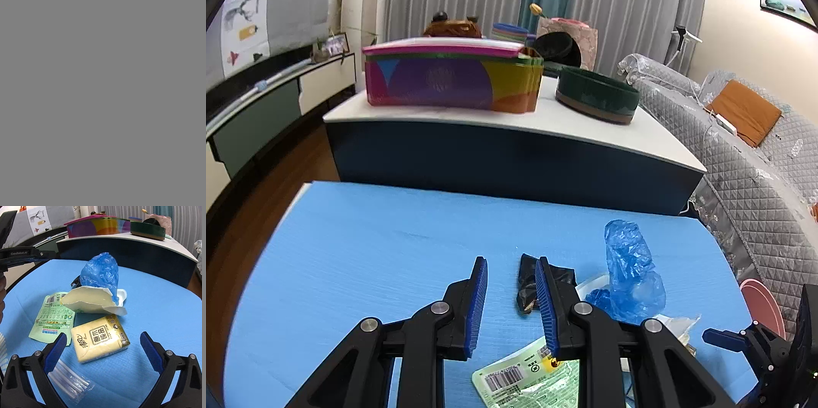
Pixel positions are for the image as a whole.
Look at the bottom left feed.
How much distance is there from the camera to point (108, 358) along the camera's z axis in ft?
0.409

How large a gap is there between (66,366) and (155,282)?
0.910 feet

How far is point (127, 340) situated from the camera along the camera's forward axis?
11.7 cm

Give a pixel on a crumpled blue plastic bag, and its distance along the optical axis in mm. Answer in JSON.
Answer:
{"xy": [101, 274], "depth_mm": 151}

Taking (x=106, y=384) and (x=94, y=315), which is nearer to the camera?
(x=106, y=384)

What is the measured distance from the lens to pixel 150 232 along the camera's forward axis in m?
0.215

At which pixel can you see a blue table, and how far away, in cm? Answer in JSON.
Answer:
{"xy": [157, 302], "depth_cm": 18.0}

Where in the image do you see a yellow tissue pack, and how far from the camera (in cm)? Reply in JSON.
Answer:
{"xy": [99, 338], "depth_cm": 12.0}

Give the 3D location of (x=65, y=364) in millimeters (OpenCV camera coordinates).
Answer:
(-56, 90, 122)

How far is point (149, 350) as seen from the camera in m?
0.082

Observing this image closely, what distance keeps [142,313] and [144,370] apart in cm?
10.1

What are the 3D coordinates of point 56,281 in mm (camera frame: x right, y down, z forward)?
(-146, -84, 278)

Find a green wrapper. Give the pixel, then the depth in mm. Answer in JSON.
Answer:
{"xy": [53, 316], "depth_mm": 181}

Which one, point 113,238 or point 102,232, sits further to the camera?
point 102,232

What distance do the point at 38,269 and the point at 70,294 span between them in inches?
16.88

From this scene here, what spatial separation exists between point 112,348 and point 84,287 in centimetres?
8.2

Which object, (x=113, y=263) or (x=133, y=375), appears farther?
(x=113, y=263)

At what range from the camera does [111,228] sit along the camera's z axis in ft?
0.849

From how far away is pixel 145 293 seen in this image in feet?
0.660

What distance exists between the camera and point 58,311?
0.187 metres

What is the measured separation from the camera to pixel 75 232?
0.318 metres
